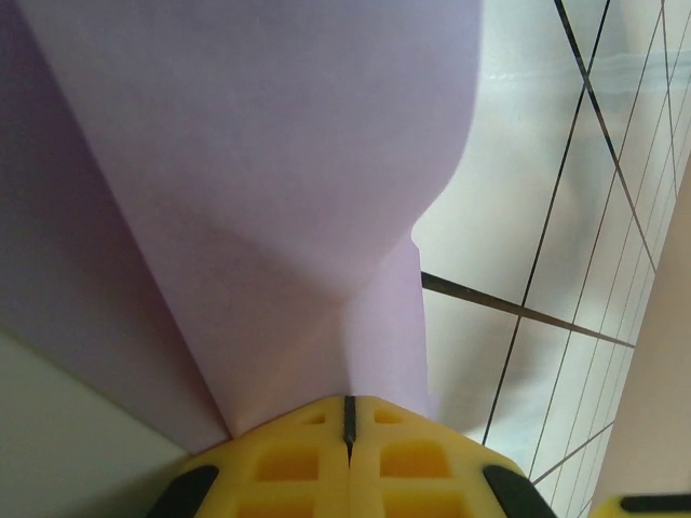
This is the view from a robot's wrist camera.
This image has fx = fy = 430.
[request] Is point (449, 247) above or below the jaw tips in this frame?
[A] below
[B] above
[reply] B
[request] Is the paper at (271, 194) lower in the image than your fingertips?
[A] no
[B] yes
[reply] A
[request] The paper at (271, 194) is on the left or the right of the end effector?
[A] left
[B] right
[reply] A
